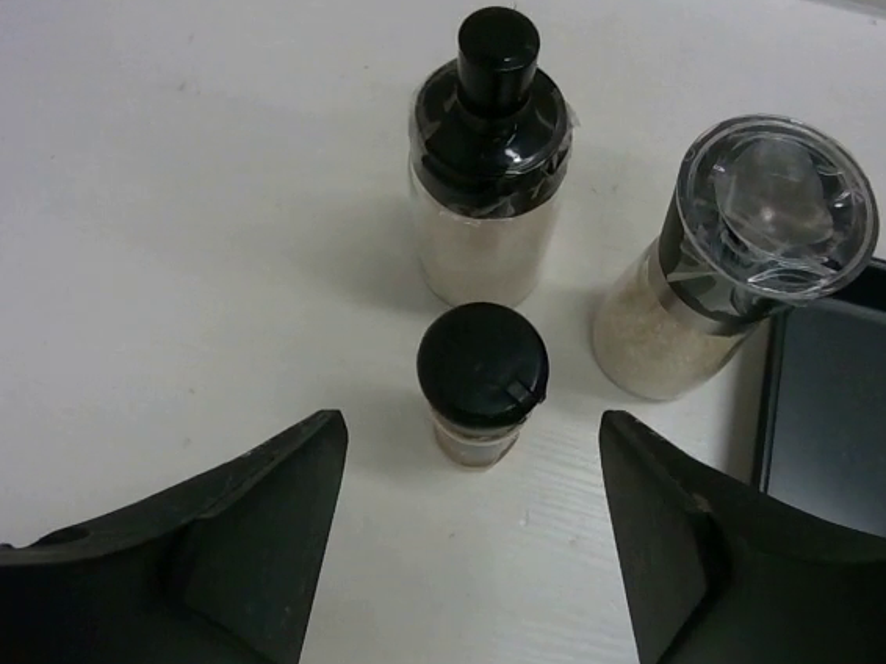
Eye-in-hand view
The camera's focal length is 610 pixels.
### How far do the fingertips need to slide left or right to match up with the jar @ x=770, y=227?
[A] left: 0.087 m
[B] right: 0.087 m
B

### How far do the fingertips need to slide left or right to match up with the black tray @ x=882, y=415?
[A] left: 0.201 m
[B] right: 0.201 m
B

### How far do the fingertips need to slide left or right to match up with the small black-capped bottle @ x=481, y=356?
right: 0.002 m

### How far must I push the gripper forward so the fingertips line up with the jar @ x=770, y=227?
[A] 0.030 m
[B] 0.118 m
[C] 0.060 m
C

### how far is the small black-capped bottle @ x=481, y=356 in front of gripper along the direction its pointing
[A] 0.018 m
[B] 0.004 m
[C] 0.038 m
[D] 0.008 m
C

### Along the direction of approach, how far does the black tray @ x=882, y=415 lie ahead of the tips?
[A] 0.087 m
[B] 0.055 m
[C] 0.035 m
A

